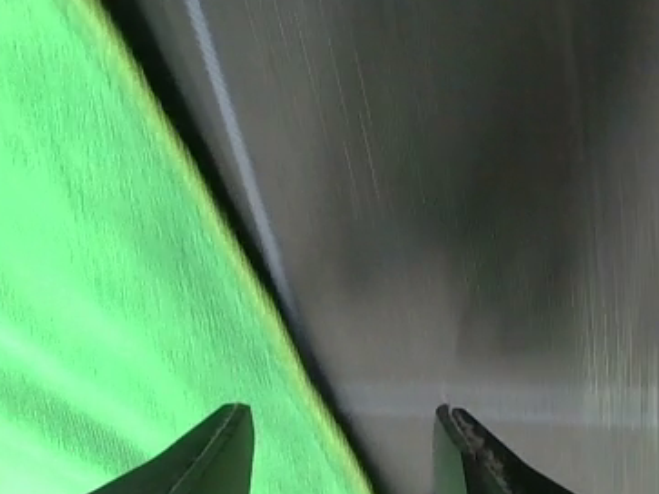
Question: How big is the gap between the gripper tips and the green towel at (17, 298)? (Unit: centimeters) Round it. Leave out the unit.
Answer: 11

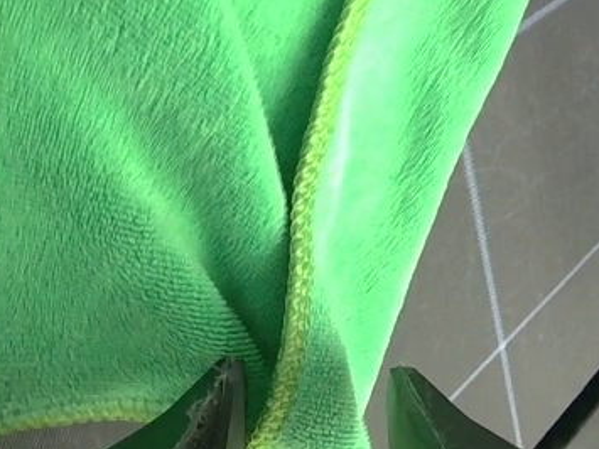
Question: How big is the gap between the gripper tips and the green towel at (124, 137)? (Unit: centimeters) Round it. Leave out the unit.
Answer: 7

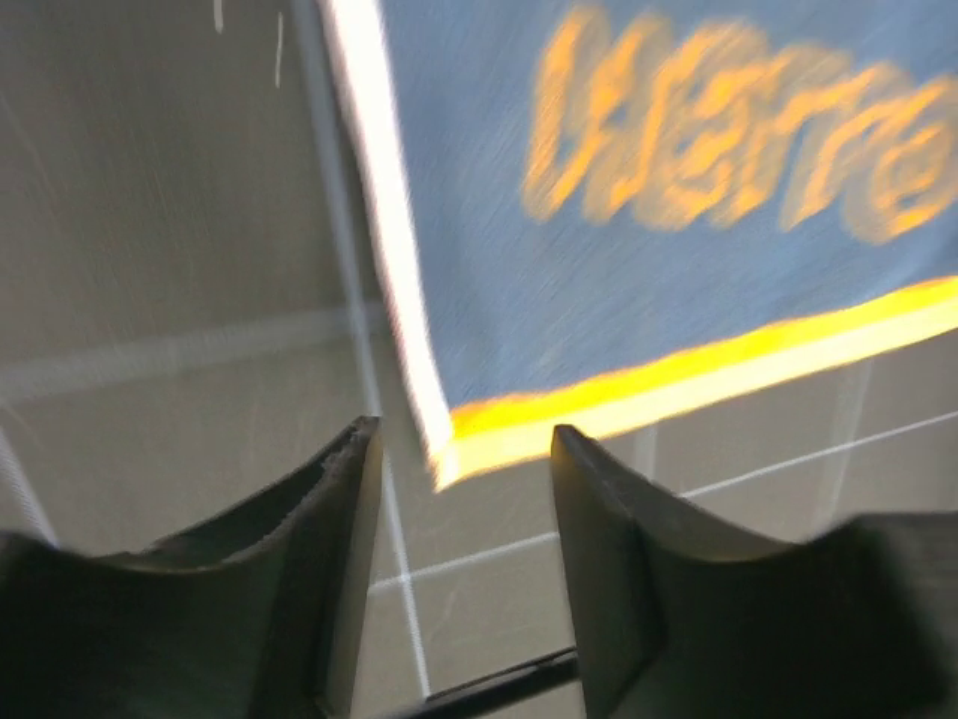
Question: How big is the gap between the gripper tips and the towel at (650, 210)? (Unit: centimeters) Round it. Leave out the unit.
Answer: 9

